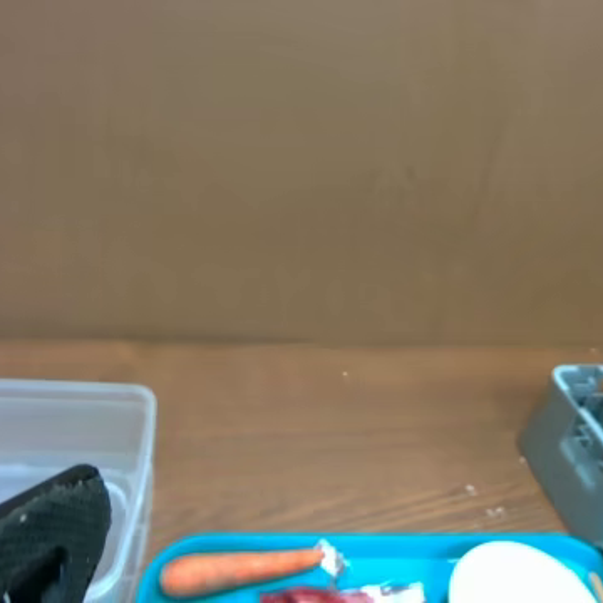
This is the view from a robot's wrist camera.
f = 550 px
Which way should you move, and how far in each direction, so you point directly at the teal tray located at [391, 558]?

Right: 2.0 centimeters, down: 34.3 centimeters.

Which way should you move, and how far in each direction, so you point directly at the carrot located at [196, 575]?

Left: 13.0 centimeters, down: 29.4 centimeters.

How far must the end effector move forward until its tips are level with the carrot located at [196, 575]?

20.6 centimeters.

